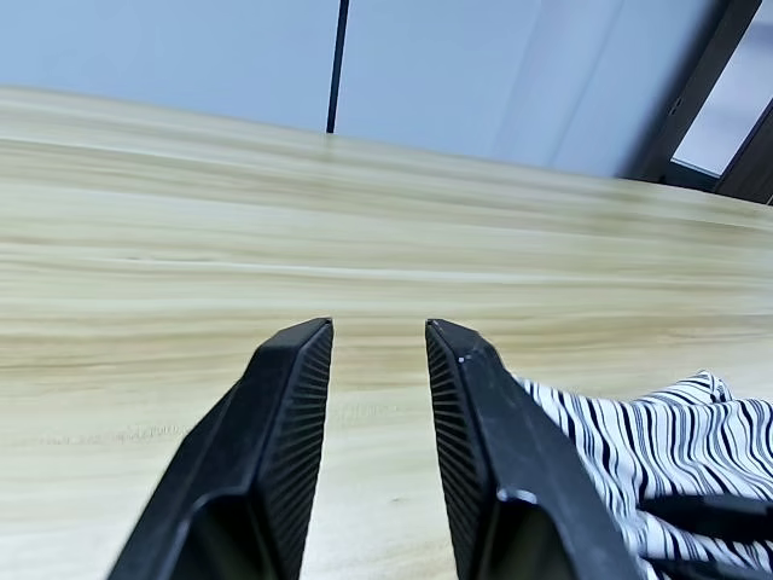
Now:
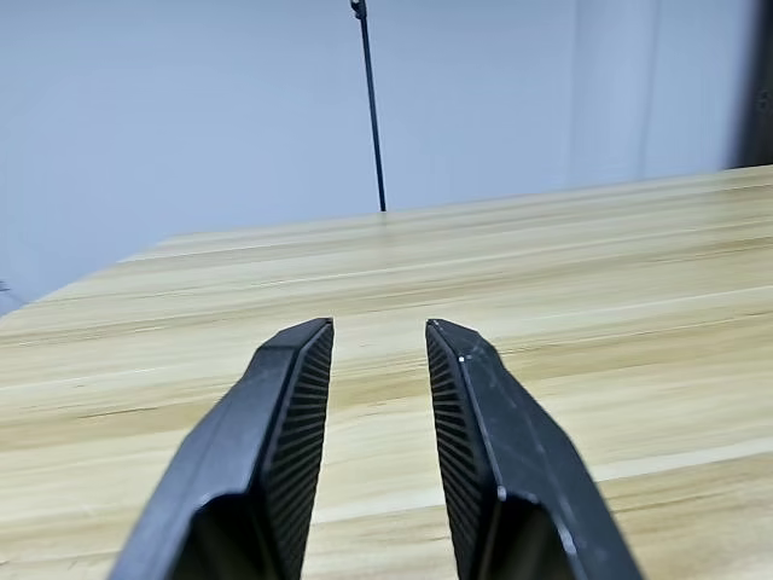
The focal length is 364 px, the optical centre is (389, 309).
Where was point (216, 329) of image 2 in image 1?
[62, 419]
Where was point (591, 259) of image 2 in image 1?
[610, 325]
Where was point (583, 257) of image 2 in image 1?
[601, 320]
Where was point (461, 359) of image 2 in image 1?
on the gripper
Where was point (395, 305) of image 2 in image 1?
[400, 389]
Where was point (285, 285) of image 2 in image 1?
[199, 294]
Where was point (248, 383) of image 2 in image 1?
on the gripper
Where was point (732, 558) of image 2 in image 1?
out of view
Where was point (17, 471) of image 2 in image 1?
out of view
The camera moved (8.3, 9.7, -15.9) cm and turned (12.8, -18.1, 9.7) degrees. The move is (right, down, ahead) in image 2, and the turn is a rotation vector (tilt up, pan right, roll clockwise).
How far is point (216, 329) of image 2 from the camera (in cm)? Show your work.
Match in image 1: (62, 419)
Lens distortion: small
Corrected for the turn = (62, 419) rotated by (-12.8, 18.1, -9.7) degrees = (233, 525)
Disparity in y = 525 - 329 = 196 px
Pixels from centre = 525 - 309 = 216 px
Depth = (focal length · move down - pixels from centre · move ahead) / disparity = (364 · 9.7 - 216 · (-15.9)) / 196 = (3530.8 - (-3434.4)) / 196 = 6965.2 / 196 = 35.5 cm
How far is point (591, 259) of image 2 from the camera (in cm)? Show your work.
Match in image 1: (610, 325)
Lens distortion: small
Corrected for the turn = (610, 325) rotated by (-12.8, 18.1, -9.7) degrees = (831, 364)
Disparity in x = 831 - 591 = 240 px
Pixels from centre = 831 - 389 = 442 px
Depth = (focal length · move right - pixels from centre · move ahead) / disparity = (364 · 8.3 - 442 · (-15.9)) / 240 = (3021.2 - (-7027.8)) / 240 = 10049 / 240 = 41.9 cm
